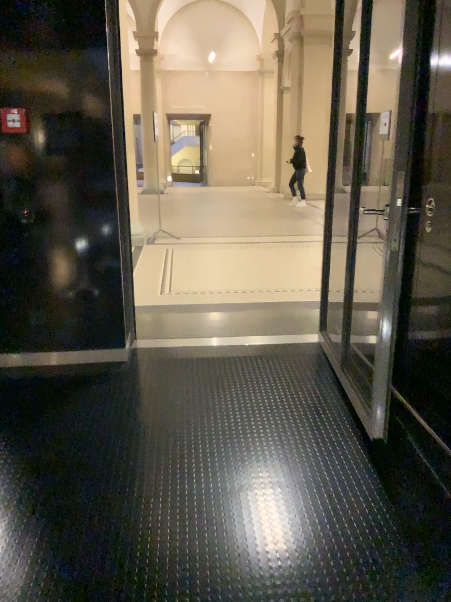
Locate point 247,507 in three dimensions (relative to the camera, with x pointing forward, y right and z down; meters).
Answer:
(2.11, 0.09, 0.83)

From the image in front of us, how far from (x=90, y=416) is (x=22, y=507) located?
2.25 ft

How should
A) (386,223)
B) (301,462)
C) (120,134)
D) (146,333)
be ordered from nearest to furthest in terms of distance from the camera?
(386,223) → (301,462) → (120,134) → (146,333)

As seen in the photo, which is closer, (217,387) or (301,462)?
(301,462)

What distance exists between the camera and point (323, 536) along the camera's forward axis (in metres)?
1.97

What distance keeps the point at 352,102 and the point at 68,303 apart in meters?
1.98

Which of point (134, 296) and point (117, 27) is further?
point (134, 296)

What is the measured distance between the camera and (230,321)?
165 inches

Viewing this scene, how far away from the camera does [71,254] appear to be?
10.3 ft

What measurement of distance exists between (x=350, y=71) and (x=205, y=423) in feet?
6.27

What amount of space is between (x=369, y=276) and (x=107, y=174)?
1.67 meters

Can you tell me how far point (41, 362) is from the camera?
323cm

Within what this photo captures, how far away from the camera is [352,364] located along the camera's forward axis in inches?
114

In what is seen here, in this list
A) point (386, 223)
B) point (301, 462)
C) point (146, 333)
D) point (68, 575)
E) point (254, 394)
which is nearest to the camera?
point (68, 575)

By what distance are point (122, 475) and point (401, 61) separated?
2.03 m

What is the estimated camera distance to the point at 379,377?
2.30 metres

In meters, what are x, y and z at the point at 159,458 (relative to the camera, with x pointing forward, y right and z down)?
(2.42, -0.30, 0.72)

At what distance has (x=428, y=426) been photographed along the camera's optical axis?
93.7 inches

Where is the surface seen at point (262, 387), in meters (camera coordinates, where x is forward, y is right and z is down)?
(3.07, 0.21, 0.50)

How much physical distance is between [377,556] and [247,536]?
1.54 feet

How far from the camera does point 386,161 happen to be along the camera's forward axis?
2087mm

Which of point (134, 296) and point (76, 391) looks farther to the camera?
point (134, 296)

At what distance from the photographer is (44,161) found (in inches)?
117
